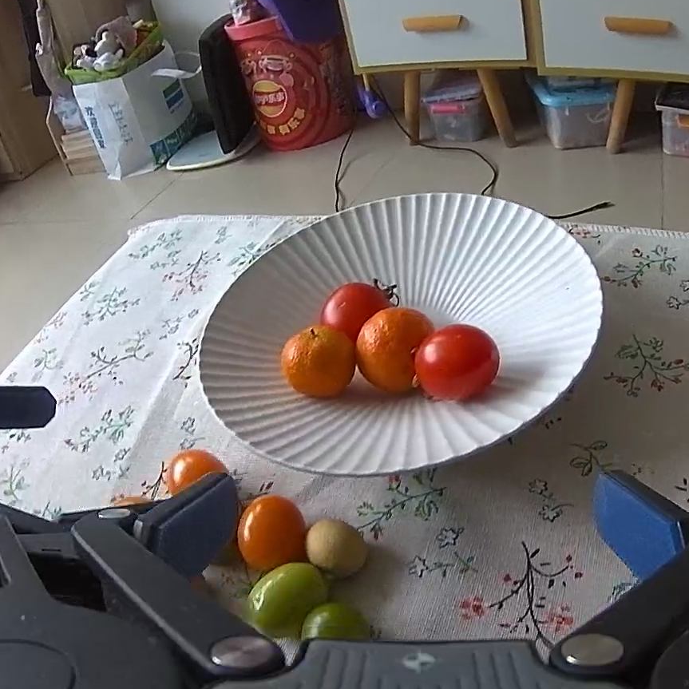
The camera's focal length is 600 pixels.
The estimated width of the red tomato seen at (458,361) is 4 centimetres.
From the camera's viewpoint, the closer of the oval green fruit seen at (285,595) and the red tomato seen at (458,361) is the oval green fruit.
